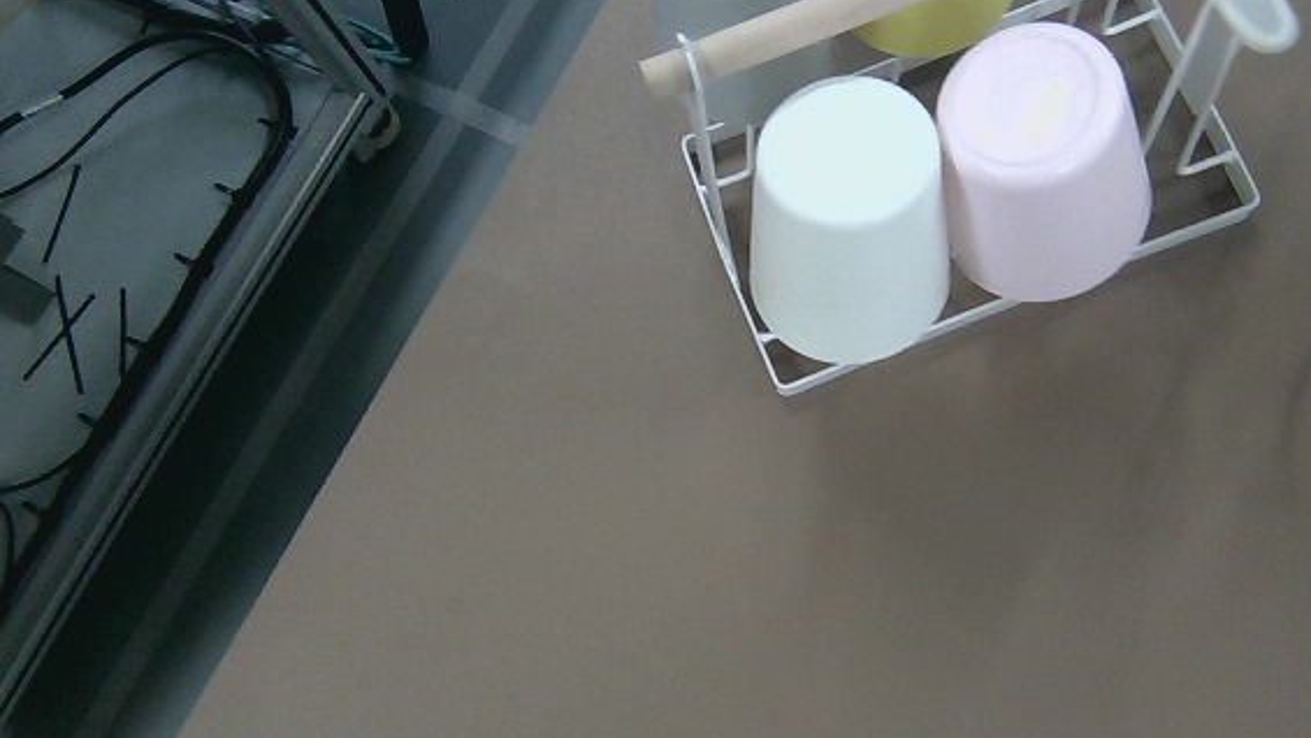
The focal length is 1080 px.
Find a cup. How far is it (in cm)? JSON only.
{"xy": [1045, 163], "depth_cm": 32.6}
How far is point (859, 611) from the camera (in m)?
0.457
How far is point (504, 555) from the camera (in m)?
0.473
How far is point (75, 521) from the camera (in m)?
1.098
